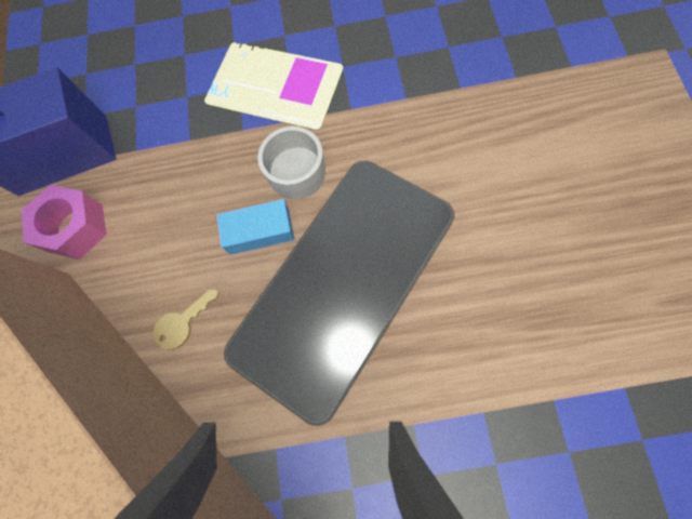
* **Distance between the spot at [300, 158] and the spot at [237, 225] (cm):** 6 centimeters
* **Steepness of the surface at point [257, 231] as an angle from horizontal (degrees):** 1 degree
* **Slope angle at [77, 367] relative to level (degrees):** 90 degrees
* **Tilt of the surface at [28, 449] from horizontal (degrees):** 0 degrees
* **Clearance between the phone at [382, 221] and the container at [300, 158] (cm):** 1 centimeter
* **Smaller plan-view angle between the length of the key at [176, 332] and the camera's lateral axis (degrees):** 34 degrees
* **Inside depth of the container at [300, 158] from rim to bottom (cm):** 2 centimeters
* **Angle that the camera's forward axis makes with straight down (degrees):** 17 degrees
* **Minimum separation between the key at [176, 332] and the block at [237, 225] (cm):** 2 centimeters
